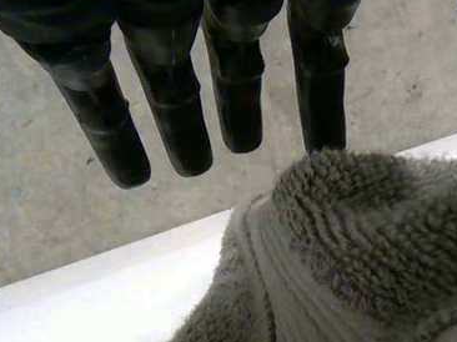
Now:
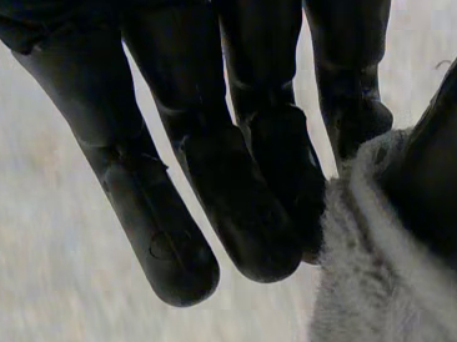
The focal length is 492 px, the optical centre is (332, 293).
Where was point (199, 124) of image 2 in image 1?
moved
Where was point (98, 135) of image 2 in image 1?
moved
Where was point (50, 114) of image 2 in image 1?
out of view
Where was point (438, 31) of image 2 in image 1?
out of view
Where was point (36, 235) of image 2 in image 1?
out of view
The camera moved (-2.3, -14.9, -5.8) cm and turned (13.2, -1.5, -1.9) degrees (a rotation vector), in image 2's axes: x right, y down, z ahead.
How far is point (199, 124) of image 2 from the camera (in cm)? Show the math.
Same point in image 1: it moved, so can't triangulate
Depth by eye ≈ 12.6 cm
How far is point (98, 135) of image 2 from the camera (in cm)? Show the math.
Same point in image 1: it moved, so can't triangulate
Depth by eye ≈ 11.7 cm
